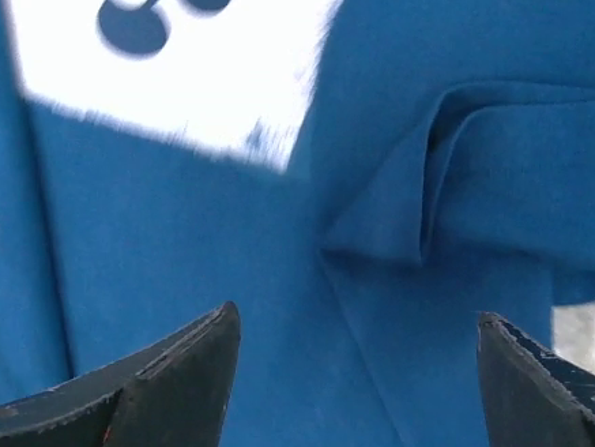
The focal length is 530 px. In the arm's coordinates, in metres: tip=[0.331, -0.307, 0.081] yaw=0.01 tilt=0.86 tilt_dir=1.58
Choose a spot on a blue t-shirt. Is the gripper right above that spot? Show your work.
Blue t-shirt: pixel (164, 154)
Going straight down, the gripper lands at: (365, 300)
Gap right in the image ≈ -0.080 m
Gap up in the image ≈ 0.057 m
Image right, in the arm's axes = (cos(yaw), sin(yaw)) = (cos(0.01), sin(0.01)) = (1.000, 0.010)
Image up, in the arm's axes = (-sin(yaw), cos(yaw)) = (-0.010, 1.000)
Move = gap right · image right + gap up · image up = -0.080 · (1.000, 0.010) + 0.057 · (-0.010, 1.000) = (-0.081, 0.056) m
Goal = tip + move = (0.331, -0.307) + (-0.081, 0.056) = (0.250, -0.251) m
Length of the move = √((-0.081)² + 0.056²) = 0.098 m
Lined up (within 0.02 m)? 0.098 ≥ 0.02, so no
